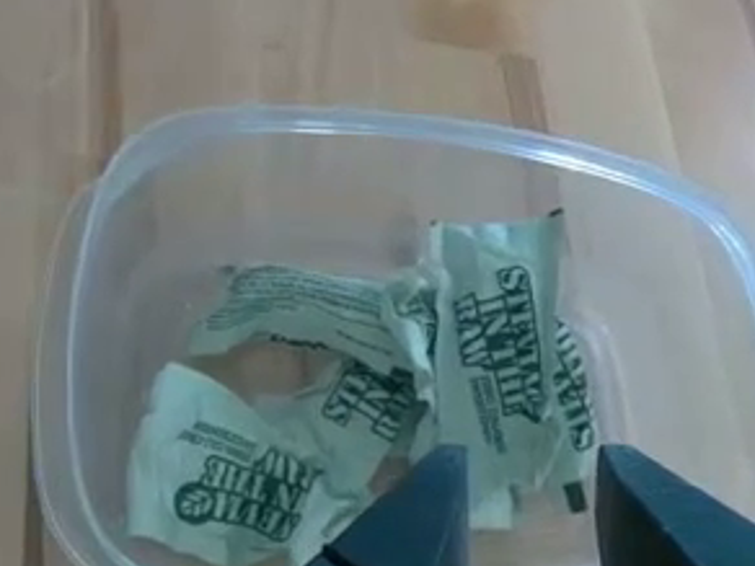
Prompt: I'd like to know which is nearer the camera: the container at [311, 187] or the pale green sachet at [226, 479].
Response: pale green sachet

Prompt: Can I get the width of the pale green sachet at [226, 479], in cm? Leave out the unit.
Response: 4.0

